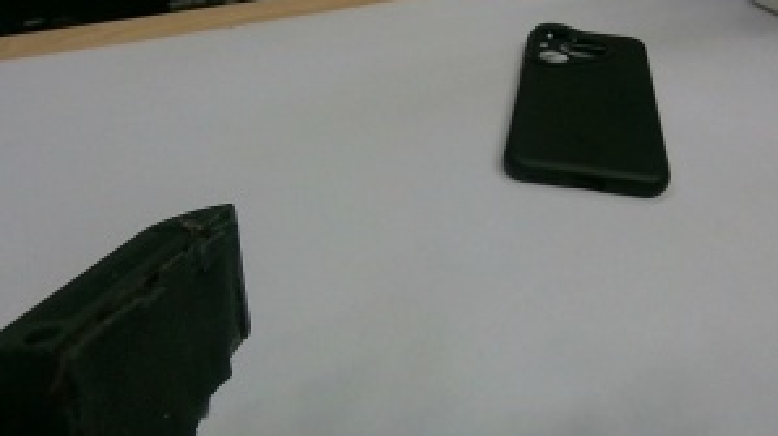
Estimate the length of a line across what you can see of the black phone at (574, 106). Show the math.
Real size ≈ 7.5 cm
Edges: (516, 99), (659, 118)
Size in pixels = √((659 - 516)² + (118 - 99)²) = 144 px
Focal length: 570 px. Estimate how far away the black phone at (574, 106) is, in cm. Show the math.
Distance from the camera = focal length · real size / size in pixels = 570 · 7.5 / 144 = 29.7 cm
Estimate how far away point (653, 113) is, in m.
0.300
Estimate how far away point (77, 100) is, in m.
0.301
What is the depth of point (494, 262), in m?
0.224
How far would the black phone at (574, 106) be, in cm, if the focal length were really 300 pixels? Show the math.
Distance from the camera = focal length · real size / size in pixels = 300 · 7.5 / 144 = 15.6 cm
